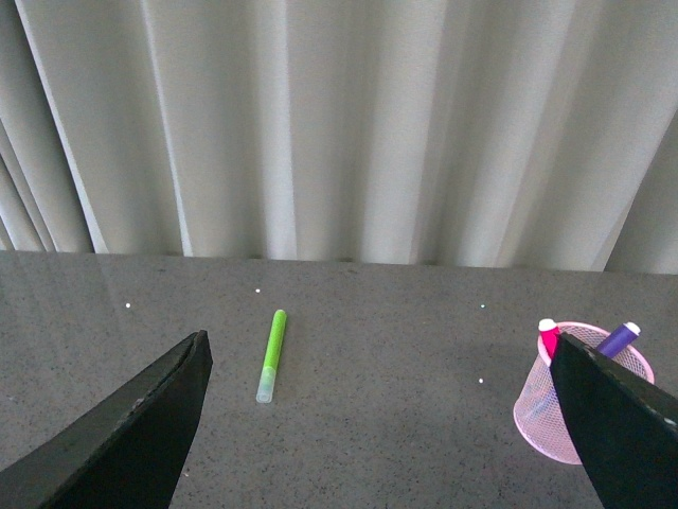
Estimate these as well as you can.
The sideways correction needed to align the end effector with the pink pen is 18 cm to the right.
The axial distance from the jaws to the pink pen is 22 cm.
